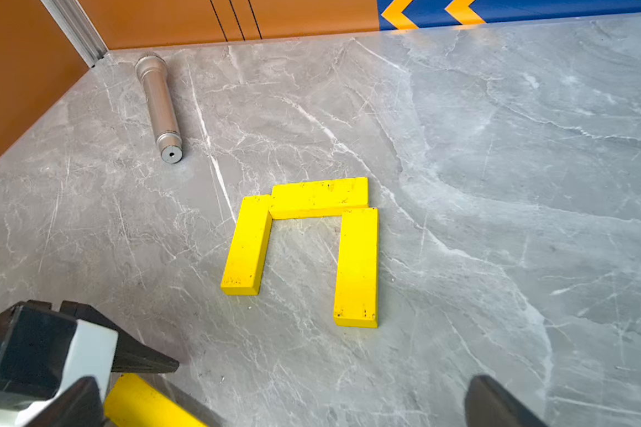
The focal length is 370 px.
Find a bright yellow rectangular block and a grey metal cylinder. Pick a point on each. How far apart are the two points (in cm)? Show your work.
Bright yellow rectangular block: pixel (358, 239), depth ≈ 29.6 cm
Grey metal cylinder: pixel (148, 66), depth ≈ 55.6 cm
Difference across the image ≈ 33.2 cm
Depth difference = 55.6 − 29.6 = 26.0 cm
Distance = √(difference across the image² + depth difference²) = √(33.2² + 26.0²) = 42.2 cm
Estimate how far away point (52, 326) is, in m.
0.153
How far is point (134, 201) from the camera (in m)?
0.433
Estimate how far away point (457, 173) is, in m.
0.325
